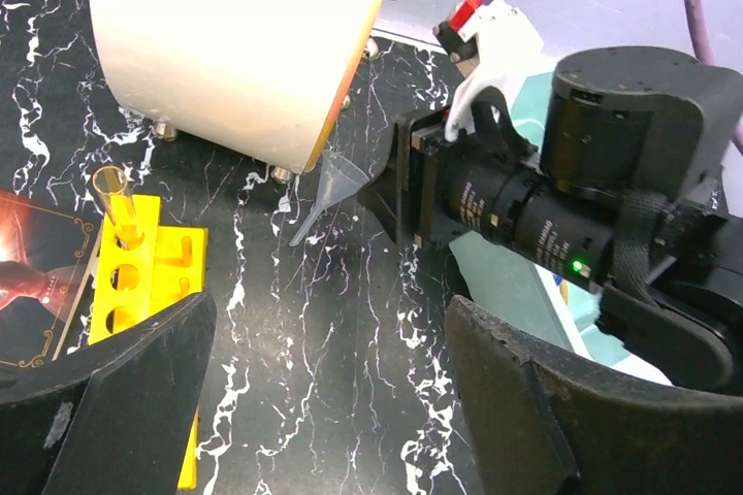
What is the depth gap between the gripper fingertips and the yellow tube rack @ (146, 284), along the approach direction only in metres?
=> 0.112
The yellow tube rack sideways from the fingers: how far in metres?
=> left 0.138
